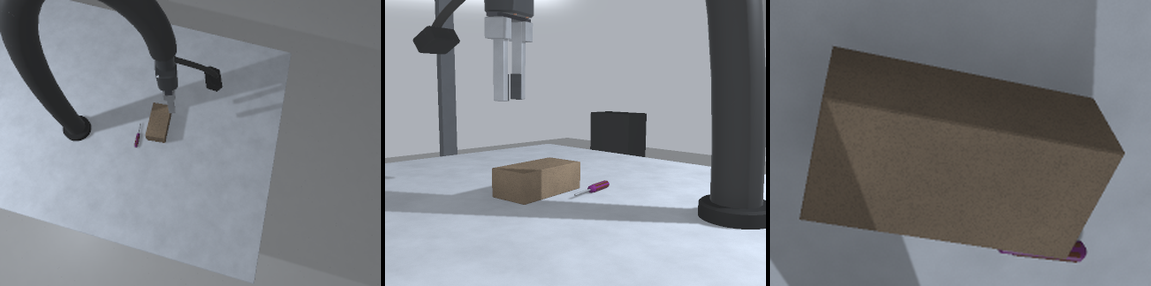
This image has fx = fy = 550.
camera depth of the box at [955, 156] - 22cm
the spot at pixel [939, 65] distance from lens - 25cm
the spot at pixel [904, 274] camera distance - 33cm
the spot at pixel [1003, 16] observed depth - 24cm
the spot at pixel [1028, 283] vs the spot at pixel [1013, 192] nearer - The spot at pixel [1013, 192]
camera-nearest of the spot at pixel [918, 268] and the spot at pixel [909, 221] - The spot at pixel [909, 221]
